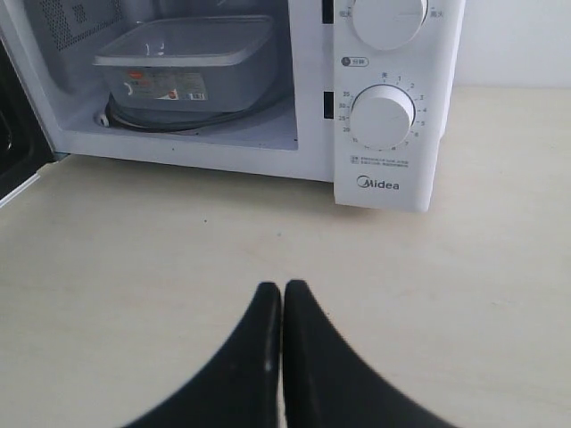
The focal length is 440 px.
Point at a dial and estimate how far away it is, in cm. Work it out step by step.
Location: (383, 117)
Opposite edges: (373, 150), (391, 85)
Apparent size = sqrt((391 - 373)^2 + (150 - 85)^2) = 67 px
Real size ≈ 4.9 cm
Distance from the camera = focal length * real size / apparent size = 440 * 4.9 / 67 = 32.2 cm
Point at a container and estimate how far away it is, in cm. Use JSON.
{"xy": [187, 62], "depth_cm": 43.0}
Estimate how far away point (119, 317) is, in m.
0.333
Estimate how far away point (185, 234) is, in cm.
40.6
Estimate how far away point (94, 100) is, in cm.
53.1
